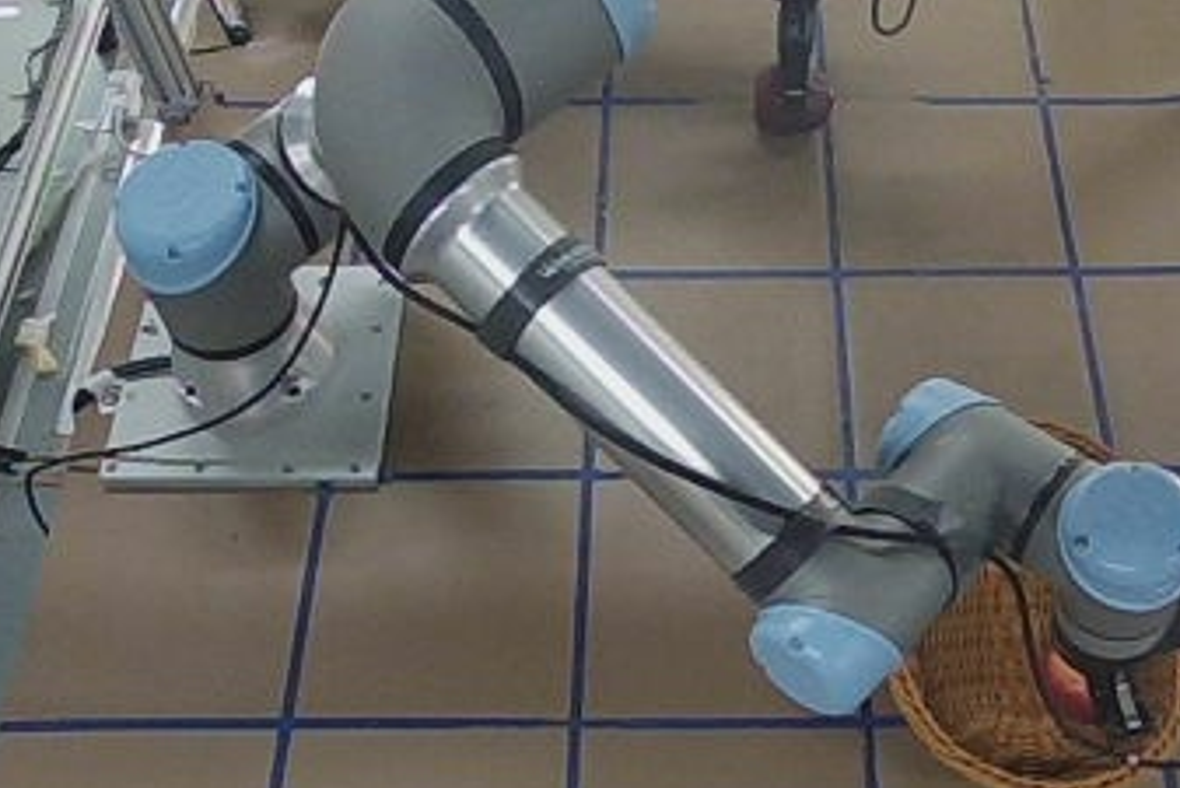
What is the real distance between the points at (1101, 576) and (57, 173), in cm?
226.4
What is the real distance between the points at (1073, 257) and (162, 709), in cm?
96.0
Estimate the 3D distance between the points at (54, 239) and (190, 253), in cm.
158.5
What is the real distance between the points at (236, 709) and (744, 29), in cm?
94.6
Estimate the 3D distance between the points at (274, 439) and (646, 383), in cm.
61.1
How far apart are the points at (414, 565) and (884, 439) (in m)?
0.526
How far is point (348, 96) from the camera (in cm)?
69.0
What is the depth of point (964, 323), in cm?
126.6
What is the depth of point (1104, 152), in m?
1.385
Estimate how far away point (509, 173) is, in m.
0.708
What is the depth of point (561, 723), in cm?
106.3
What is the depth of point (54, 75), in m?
2.423
